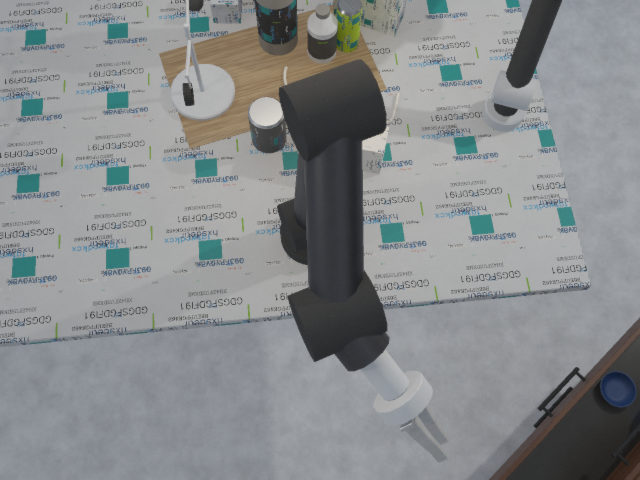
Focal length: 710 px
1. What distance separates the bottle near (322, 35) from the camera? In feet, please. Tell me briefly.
Close to 4.9 ft.
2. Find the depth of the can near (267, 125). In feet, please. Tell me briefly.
Around 4.6 ft.
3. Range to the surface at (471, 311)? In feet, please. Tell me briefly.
7.1 ft or so.
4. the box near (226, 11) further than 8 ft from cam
No.
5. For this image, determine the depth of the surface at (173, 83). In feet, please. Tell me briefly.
It's 5.0 ft away.
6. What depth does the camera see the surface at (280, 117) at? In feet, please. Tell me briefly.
It's 4.6 ft away.
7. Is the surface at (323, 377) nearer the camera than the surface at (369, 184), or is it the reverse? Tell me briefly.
Should be the surface at (369, 184).
